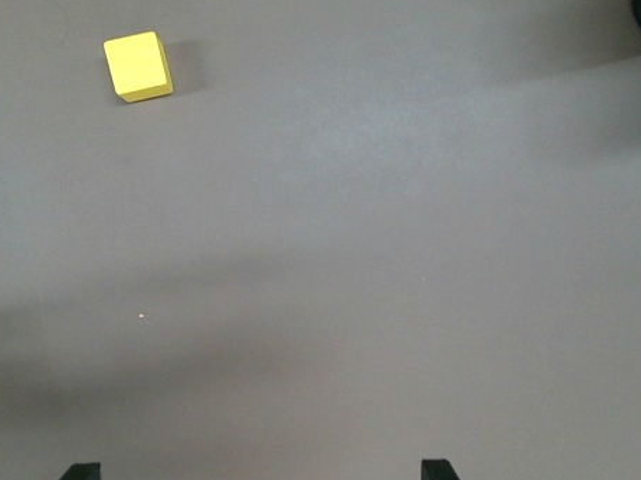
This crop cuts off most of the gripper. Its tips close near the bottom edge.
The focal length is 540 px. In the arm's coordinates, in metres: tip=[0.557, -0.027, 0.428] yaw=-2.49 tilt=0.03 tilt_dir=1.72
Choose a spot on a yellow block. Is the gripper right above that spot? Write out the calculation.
Yellow block: at (136, 59)
Going straight down, the gripper lands at: (289, 274)
Error right in the picture: about -0.138 m
Error up in the picture: about 0.211 m
Picture right, in the arm's axes = (cos(yaw), sin(yaw)) = (cos(-2.49), sin(-2.49)) = (-0.795, -0.606)
Picture up, in the arm's axes = (-sin(yaw), cos(yaw)) = (0.606, -0.795)
Move = error right * picture right + error up * picture up = -0.138 * (-0.795, -0.606) + 0.211 * (0.606, -0.795) = (0.238, -0.084) m
Goal = tip + move = (0.557, -0.027) + (0.238, -0.084) = (0.795, -0.111) m
Length of the move = sqrt(0.238^2 + (-0.084)^2) = 0.252 m
Lined up (within 0.02 m)? 0.252 >= 0.02, so no
